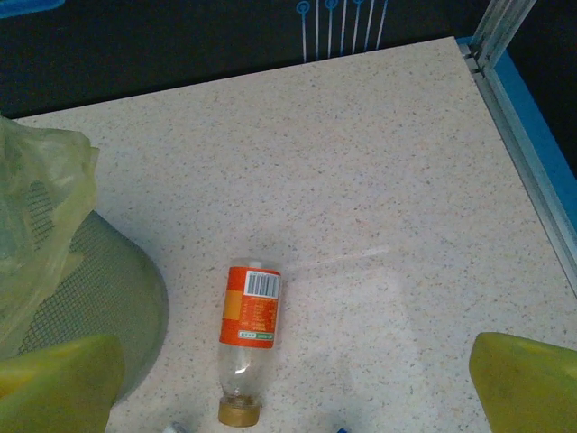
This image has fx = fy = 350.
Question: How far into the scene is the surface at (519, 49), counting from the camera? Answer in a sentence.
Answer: Seen from the camera, the surface at (519, 49) lies at a depth of 49.1 centimetres.

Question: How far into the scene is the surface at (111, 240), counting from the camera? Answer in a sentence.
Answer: Seen from the camera, the surface at (111, 240) lies at a depth of 30.7 centimetres.

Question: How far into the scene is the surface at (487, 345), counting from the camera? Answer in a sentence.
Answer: Seen from the camera, the surface at (487, 345) lies at a depth of 8.6 centimetres.

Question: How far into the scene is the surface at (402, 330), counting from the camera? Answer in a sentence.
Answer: Seen from the camera, the surface at (402, 330) lies at a depth of 38.1 centimetres.

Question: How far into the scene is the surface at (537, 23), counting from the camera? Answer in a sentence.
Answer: Seen from the camera, the surface at (537, 23) lies at a depth of 45.2 centimetres.

